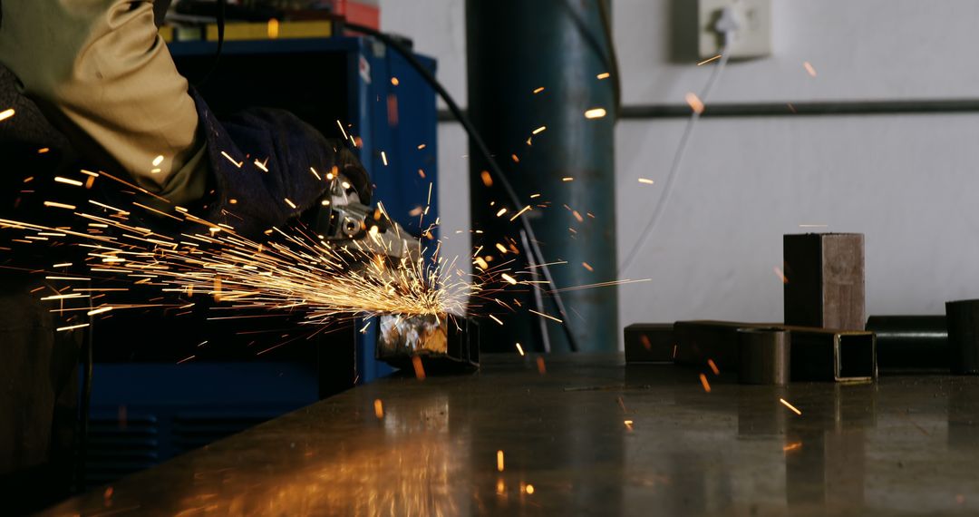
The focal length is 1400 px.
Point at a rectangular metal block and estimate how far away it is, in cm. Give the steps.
Location: (803, 354)
Endpoints: (677, 340), (876, 357)
Span in pixels = sqrt((876 - 677)**2 + (357 - 340)**2) = 200 px
Real span ~ 26.9 cm
Depth = focal length * real span / span in pixels = 1400 * 26.9 / 200 = 188.3 cm
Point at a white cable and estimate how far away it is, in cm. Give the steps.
Location: (677, 160)
Endpoints: (621, 276), (732, 12)
Span in pixels = sqrt((732 - 621)**2 + (276 - 12)**2) = 286 px
Real span ~ 62.7 cm
Depth = focal length * real span / span in pixels = 1400 * 62.7 / 286 = 306.9 cm
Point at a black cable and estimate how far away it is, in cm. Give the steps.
Location: (482, 152)
Endpoints: (356, 24), (576, 349)
Span in pixels = sqrt((576 - 356)**2 + (349 - 24)**2) = 392 px
Real span ~ 72.4 cm
Depth = focal length * real span / span in pixels = 1400 * 72.4 / 392 = 258.6 cm
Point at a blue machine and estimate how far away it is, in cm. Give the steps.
Location: (239, 378)
Endpoints: (110, 480), (376, 45)
Span in pixels = sqrt((376 - 110)**2 + (480 - 45)**2) = 510 px
Real span ~ 87.5 cm
Depth = focal length * real span / span in pixels = 1400 * 87.5 / 510 = 240.2 cm
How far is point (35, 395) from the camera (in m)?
1.76
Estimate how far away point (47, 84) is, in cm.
152.1
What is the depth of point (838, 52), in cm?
304.8
